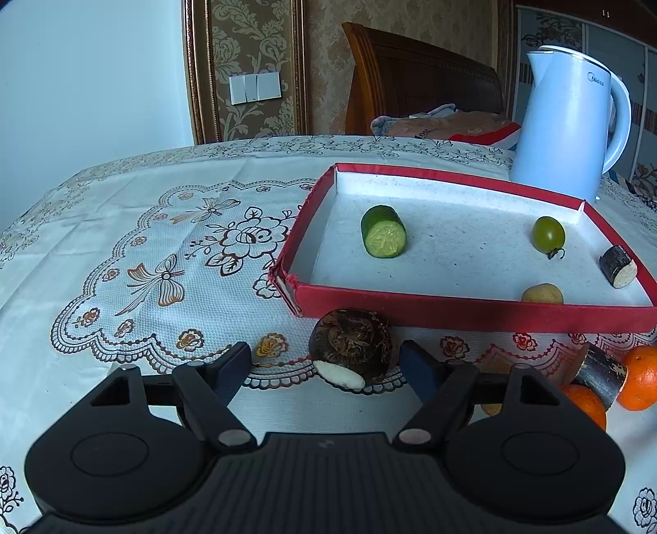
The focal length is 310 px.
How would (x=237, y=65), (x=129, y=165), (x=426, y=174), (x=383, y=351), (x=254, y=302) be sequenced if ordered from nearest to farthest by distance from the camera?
(x=383, y=351) < (x=254, y=302) < (x=426, y=174) < (x=129, y=165) < (x=237, y=65)

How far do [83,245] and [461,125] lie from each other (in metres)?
1.378

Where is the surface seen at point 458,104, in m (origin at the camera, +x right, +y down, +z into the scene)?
(0.784, -0.988, 1.477)

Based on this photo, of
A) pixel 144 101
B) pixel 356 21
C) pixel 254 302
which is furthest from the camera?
pixel 356 21

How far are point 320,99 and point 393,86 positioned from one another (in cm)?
32.3

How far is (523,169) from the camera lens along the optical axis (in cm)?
36.0

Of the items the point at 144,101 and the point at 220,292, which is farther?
the point at 144,101

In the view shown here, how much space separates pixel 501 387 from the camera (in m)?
0.086

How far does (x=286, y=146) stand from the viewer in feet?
1.669

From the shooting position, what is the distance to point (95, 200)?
0.372 meters

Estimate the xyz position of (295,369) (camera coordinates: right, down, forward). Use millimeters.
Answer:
(-16, 51, 159)

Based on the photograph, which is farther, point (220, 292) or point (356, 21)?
point (356, 21)

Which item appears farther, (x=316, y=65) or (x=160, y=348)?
(x=316, y=65)

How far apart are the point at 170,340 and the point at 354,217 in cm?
19.1

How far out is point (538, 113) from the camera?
0.305 metres

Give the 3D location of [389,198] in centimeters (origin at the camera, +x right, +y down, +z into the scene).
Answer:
(6.9, -8.0, 31.6)

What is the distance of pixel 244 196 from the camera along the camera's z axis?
33.9 centimetres

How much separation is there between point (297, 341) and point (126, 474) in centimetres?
13.5

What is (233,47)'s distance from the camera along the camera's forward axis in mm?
686

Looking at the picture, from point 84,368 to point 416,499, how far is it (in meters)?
0.204

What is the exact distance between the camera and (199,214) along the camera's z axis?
305mm

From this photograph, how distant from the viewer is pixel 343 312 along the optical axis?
160 millimetres

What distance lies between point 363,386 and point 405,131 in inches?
40.71
